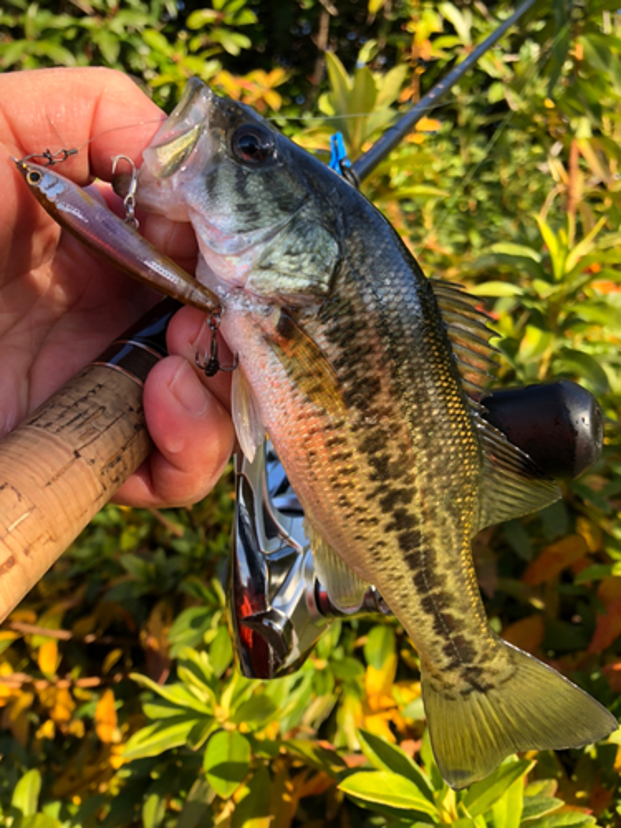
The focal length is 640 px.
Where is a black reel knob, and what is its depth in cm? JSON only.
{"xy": [550, 424], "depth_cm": 15.8}
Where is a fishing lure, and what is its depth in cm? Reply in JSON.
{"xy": [110, 234], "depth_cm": 14.3}
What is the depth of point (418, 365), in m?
0.165
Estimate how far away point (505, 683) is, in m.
0.182
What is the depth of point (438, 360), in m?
0.169
